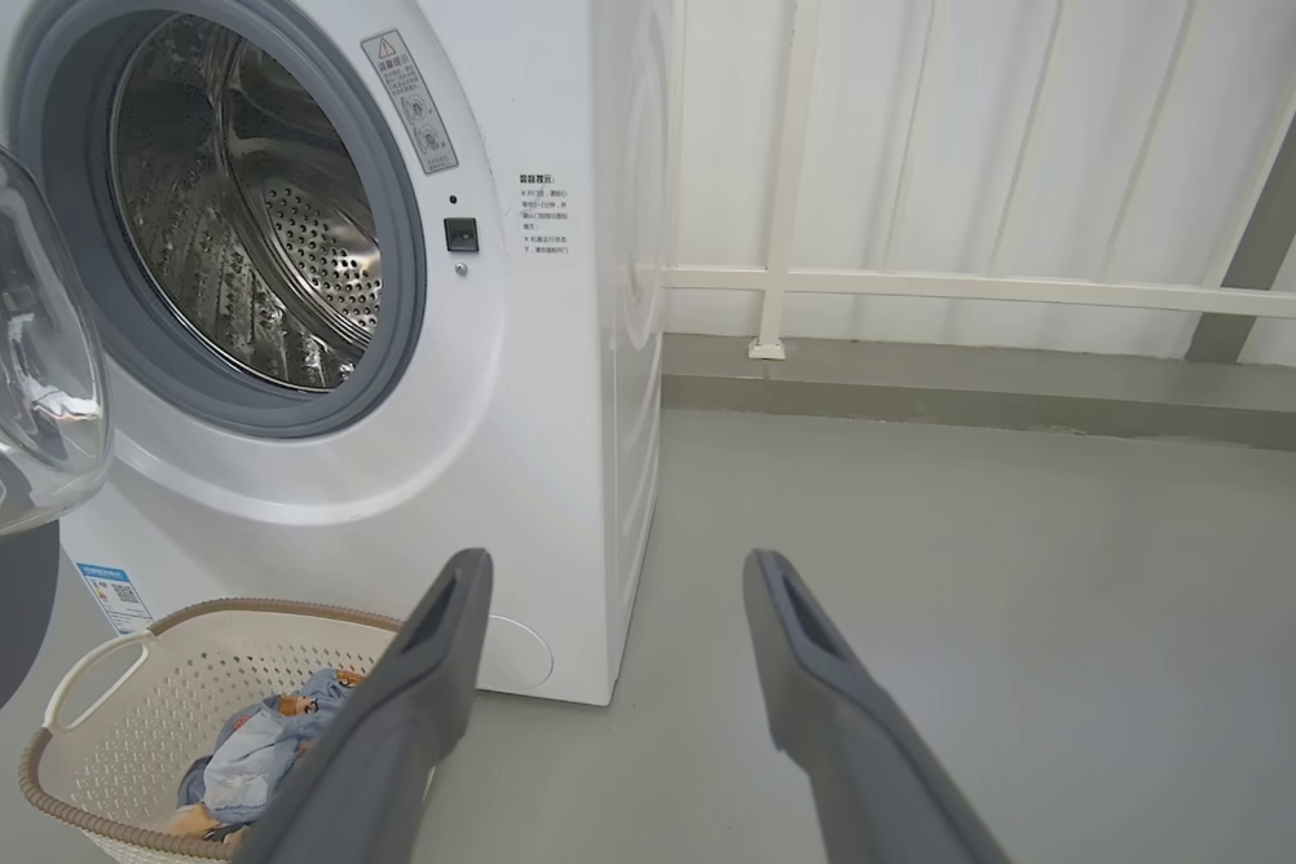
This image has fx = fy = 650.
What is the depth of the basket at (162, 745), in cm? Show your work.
True size ≈ 22.5 cm
Opposite edges: (94, 839), (270, 600)
Apparent size = √((270 − 94)² + (839 − 600)²) = 297 px
Depth = focal length × true size / apparent size = 650 × 22.5 / 297 = 49.2 cm
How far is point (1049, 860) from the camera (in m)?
0.480
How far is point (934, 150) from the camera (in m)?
1.051
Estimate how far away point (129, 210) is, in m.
0.523
